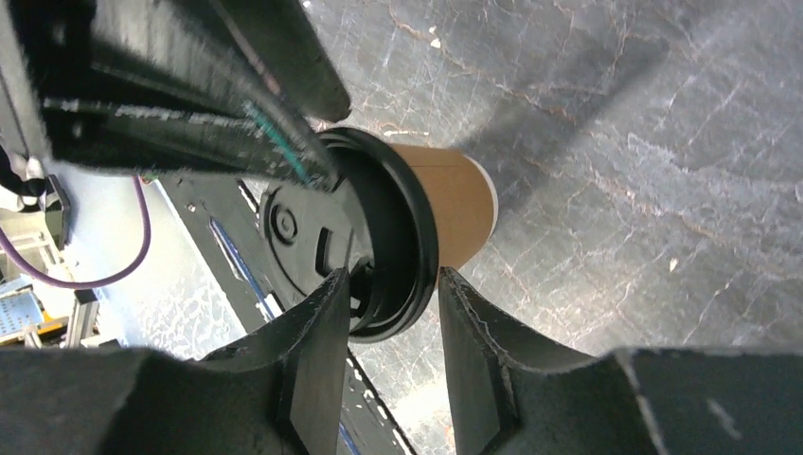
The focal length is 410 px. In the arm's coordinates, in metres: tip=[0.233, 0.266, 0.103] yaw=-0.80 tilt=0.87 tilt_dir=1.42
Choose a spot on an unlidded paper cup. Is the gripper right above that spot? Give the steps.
Unlidded paper cup: pixel (453, 177)
Going straight down, the gripper lands at: (395, 274)
Error right in the picture: about -0.002 m
Error up in the picture: about 0.031 m
Picture right, in the arm's axes = (cos(yaw), sin(yaw)) = (cos(-0.80), sin(-0.80)) = (0.697, -0.717)
Picture up, in the arm's axes = (-sin(yaw), cos(yaw)) = (0.717, 0.697)
Move = error right * picture right + error up * picture up = -0.002 * (0.697, -0.717) + 0.031 * (0.717, 0.697) = (0.021, 0.023) m
Target = tip + move = (0.233, 0.266) + (0.021, 0.023) = (0.254, 0.289) m
Distance to move = sqrt(0.021^2 + 0.023^2) = 0.031 m
Lined up (within 0.02 m)? 0.031 >= 0.02, so no
